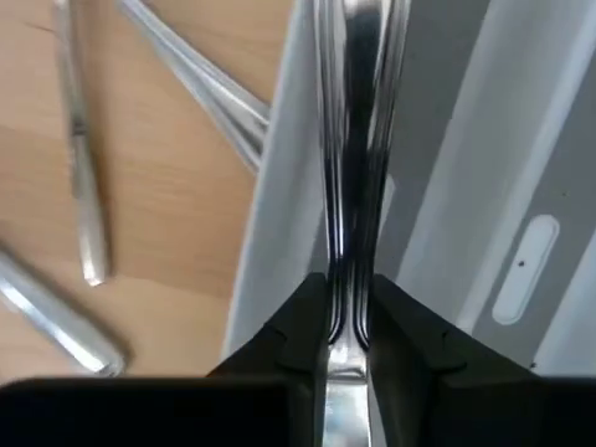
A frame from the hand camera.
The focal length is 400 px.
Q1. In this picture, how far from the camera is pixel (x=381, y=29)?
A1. That's 3.9 in.

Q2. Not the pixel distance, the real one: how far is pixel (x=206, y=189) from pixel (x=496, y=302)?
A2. Approximately 4.5 in.

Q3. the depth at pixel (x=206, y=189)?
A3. Looks like 5.8 in.

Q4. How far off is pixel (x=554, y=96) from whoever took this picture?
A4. That's 4.9 in.

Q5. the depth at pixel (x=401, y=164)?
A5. Roughly 5.3 in from the viewpoint.

